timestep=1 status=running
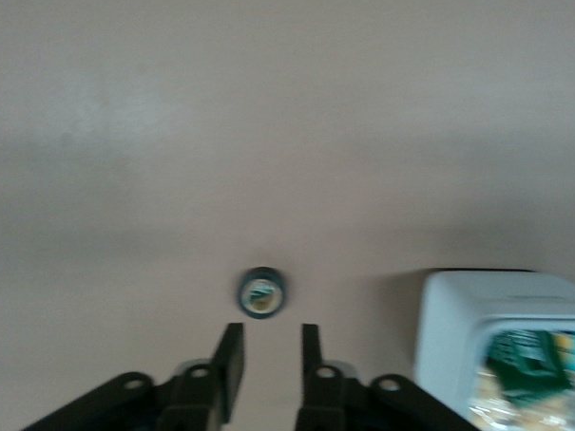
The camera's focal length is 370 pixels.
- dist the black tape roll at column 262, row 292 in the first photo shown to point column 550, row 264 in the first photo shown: 12 inches
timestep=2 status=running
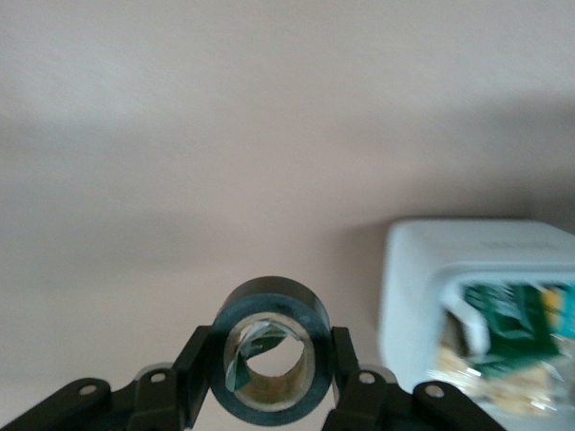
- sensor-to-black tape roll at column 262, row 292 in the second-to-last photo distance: 15 inches
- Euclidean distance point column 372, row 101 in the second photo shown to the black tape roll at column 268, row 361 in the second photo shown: 10 inches
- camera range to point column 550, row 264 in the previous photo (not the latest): 15 inches
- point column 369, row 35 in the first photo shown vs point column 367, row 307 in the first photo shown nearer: Point column 369, row 35 in the first photo shown
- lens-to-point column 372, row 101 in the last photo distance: 12 inches
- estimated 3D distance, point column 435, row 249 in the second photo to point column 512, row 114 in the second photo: 6 inches
